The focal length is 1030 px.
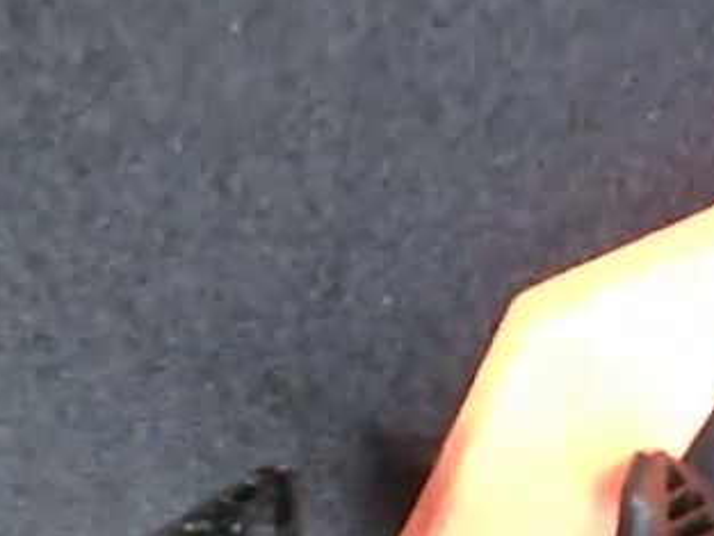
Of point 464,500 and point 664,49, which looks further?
point 464,500

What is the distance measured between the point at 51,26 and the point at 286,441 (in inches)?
2.20

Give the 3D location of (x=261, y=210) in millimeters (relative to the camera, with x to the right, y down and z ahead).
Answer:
(-11, -6, 117)

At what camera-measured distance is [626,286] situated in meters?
0.113

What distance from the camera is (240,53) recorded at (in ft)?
0.361

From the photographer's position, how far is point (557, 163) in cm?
11.2

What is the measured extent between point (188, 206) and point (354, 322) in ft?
0.077

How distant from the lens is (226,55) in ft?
0.362

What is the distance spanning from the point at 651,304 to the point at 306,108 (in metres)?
0.043

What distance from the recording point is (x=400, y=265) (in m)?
0.119

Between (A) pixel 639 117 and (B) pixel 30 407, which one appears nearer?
(A) pixel 639 117

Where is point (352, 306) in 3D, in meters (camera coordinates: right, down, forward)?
(-0.001, 0.005, 0.122)

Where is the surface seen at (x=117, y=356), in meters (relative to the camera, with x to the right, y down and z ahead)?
(-0.030, 0.011, 0.128)

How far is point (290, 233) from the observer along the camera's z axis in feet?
0.389

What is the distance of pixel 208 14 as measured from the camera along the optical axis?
0.356 feet

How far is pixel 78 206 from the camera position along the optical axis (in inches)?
4.70

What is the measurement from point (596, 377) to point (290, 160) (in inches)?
1.68

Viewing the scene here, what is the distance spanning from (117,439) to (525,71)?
6.9 centimetres

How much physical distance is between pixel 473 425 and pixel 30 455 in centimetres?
5.9

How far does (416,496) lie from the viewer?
134 mm
